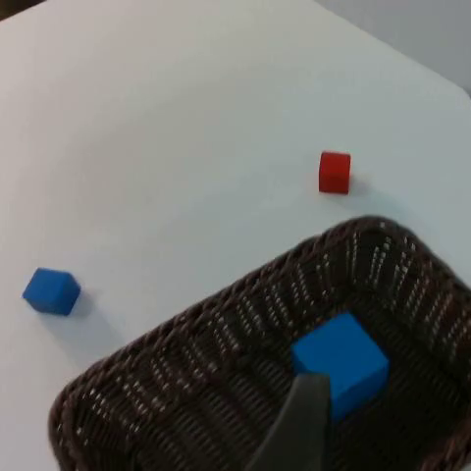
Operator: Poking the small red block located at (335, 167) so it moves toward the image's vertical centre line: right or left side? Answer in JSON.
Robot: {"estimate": "right"}
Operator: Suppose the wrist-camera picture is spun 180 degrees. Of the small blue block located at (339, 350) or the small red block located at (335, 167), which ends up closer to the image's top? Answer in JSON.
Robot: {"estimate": "the small blue block"}
